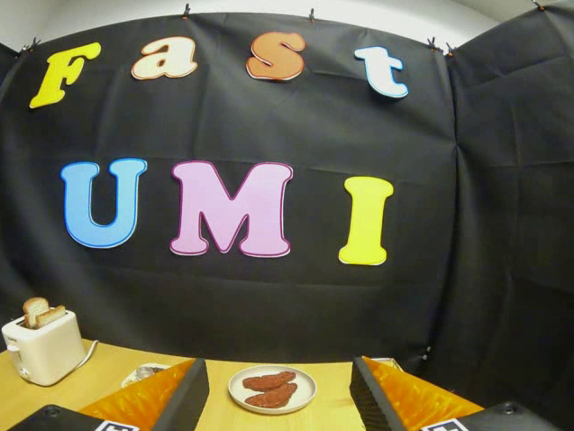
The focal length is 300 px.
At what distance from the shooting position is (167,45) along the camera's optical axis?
846 mm

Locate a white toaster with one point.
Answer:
(43,344)

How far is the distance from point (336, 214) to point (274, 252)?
22.6cm

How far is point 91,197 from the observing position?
0.773 metres

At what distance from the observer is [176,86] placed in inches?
33.02

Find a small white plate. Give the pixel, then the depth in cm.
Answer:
(272, 389), 55.5 cm

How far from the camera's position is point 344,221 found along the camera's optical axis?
2.876 ft

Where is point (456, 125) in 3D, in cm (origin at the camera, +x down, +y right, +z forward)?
(-42.0, 65.8, 97.5)

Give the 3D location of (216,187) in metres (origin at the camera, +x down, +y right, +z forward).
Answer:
(-0.096, -0.201, 0.831)

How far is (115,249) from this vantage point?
30.45 inches

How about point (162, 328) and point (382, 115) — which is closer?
point (162, 328)

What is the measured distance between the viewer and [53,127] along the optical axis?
0.762 metres

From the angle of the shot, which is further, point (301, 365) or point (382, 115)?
point (382, 115)

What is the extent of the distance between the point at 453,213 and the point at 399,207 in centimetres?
23.4

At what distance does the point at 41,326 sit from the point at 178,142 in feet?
2.271

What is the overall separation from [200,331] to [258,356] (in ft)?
0.655

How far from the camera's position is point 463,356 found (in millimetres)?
754

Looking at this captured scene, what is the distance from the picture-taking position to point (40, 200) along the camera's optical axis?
29.15 inches
